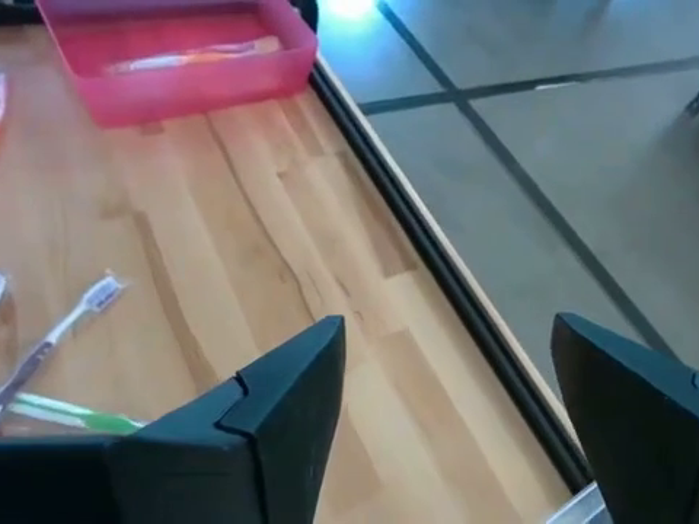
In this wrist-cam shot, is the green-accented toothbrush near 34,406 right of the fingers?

Nope.

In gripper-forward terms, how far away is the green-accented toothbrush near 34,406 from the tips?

Only counting the approach direction, the green-accented toothbrush near 34,406 is forward of the fingertip plane by 17.3 centimeters.

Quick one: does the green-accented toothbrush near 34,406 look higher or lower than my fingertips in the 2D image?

The green-accented toothbrush near 34,406 is lower in the 2D image.

